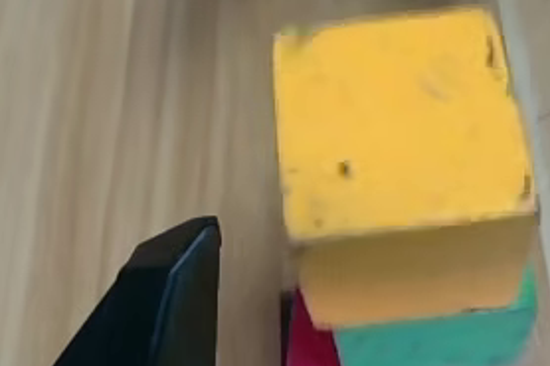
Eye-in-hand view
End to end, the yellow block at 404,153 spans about five centimetres.
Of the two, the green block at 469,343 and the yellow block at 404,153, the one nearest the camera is the yellow block.
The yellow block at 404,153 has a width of four centimetres.
